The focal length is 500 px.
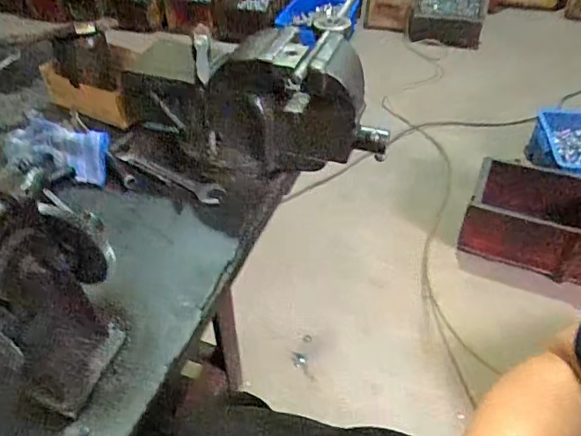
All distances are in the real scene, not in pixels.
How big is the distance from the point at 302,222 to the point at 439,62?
126.5 centimetres

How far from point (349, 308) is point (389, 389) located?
225 millimetres

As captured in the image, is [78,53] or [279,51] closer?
[279,51]

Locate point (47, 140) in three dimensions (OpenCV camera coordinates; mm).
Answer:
(-305, -97, 614)

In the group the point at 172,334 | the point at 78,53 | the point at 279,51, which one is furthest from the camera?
the point at 78,53

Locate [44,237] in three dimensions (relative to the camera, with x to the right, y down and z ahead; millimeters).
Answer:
(-184, 15, 364)

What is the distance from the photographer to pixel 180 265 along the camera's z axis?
51.2cm

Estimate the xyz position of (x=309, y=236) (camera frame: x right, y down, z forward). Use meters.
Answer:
(0.047, 0.048, 1.278)

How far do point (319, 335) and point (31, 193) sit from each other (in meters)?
0.917

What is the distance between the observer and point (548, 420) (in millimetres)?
325

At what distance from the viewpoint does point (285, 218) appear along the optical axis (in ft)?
4.201

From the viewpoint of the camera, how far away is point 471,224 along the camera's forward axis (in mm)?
1299

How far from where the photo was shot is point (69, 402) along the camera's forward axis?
0.391m

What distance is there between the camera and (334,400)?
1040 millimetres

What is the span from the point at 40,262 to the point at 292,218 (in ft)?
3.080

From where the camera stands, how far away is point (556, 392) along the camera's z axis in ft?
1.125

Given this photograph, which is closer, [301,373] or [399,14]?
[301,373]

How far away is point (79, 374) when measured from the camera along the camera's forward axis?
1.336ft

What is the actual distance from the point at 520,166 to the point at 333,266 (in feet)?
1.929

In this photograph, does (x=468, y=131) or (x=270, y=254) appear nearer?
(x=270, y=254)

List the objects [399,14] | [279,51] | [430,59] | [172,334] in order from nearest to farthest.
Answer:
1. [172,334]
2. [279,51]
3. [430,59]
4. [399,14]

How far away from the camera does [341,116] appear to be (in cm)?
59.0

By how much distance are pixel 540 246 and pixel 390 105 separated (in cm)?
89.4
